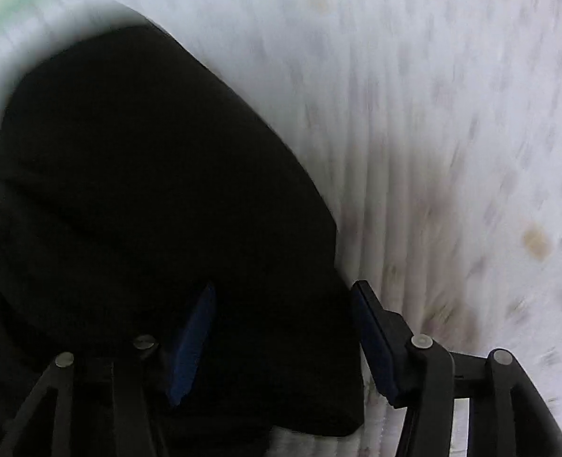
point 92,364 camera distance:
6.8 centimeters
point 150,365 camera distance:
7.1 centimeters
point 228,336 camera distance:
11.3 centimeters
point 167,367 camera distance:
7.1 centimeters
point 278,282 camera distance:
12.7 centimeters
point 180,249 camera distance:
11.6 centimeters
